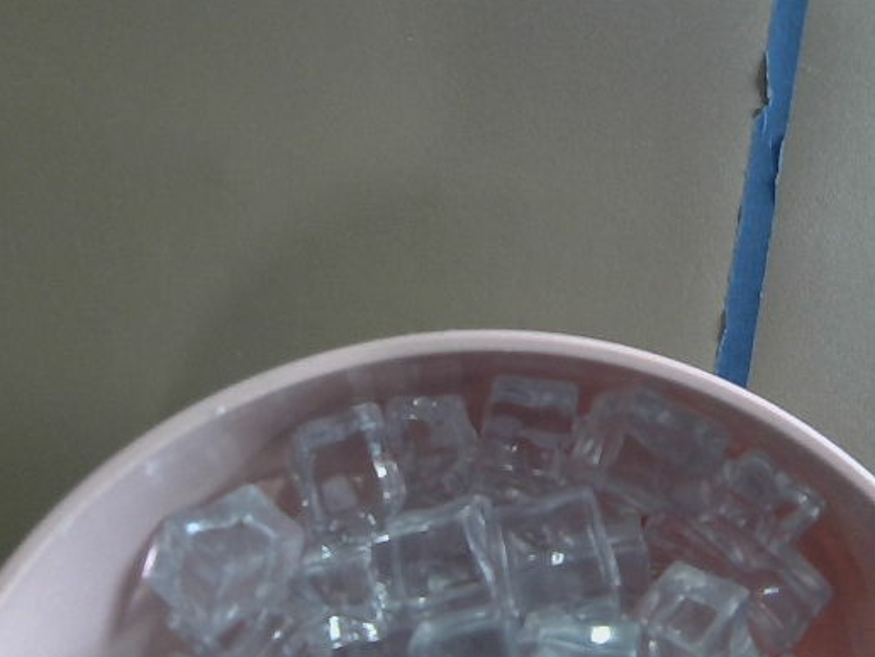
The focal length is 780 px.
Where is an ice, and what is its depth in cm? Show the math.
Location: (692, 613)
Edge pixels: (641, 628), (746, 628)
Size in the image = 746 - 641 = 105 px
Actual size ≈ 2.4 cm
Depth = focal length * actual size / size in the image = 780 * 2.4 / 105 = 17.8 cm
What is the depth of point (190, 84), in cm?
23.0
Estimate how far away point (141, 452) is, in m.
0.13
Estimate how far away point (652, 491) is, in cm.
16.8
